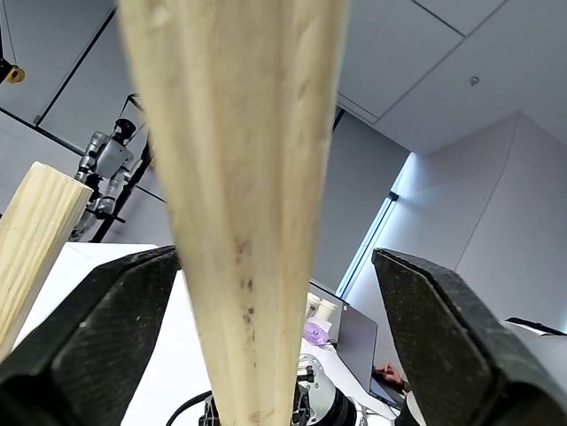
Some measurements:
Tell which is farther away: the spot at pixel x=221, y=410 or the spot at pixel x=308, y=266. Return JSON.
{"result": "spot at pixel x=221, y=410"}
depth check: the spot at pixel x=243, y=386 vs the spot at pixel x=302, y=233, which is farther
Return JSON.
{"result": "spot at pixel x=243, y=386"}
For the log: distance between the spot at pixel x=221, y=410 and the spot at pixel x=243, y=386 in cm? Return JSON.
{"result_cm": 2.6}
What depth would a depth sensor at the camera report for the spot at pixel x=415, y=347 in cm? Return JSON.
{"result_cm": 7.2}
